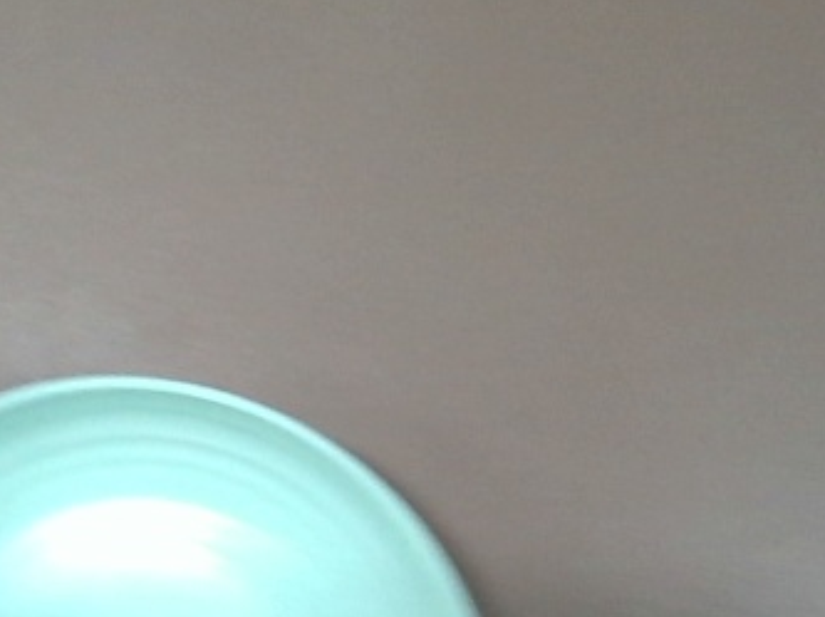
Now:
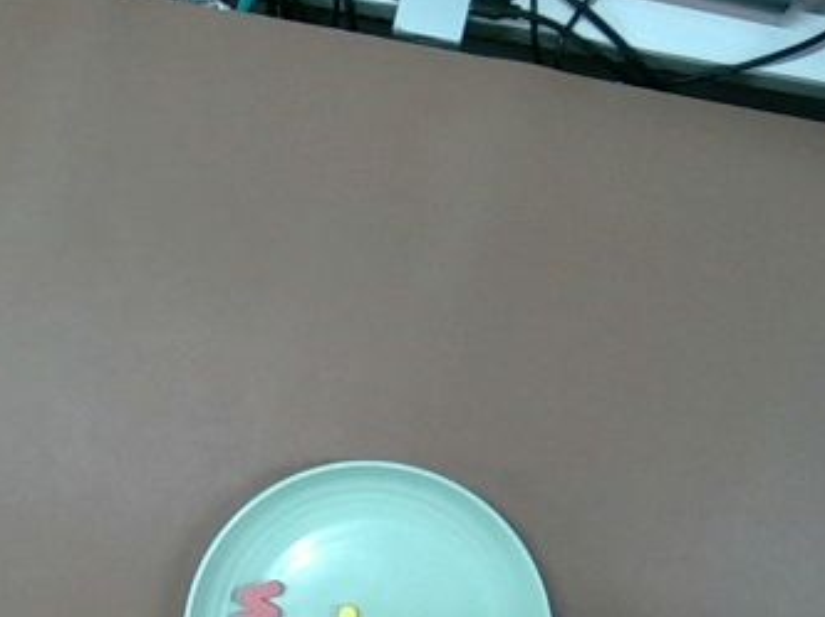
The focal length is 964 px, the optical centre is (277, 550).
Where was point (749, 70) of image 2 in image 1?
out of view
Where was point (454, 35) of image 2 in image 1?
out of view
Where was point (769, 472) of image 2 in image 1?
out of view
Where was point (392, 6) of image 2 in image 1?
out of view
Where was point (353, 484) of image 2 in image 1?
[127, 427]
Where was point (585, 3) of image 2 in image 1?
out of view
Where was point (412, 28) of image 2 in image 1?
out of view
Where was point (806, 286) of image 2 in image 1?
out of view
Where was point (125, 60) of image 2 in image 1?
out of view
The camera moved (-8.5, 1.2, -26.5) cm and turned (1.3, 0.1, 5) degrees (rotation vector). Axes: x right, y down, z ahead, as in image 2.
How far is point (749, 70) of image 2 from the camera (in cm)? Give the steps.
Same point in image 1: out of view, so can't triangulate
Depth by eye ≈ 52.7 cm
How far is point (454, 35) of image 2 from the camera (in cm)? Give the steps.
Same point in image 1: out of view, so can't triangulate
Depth by eye ≈ 53.4 cm
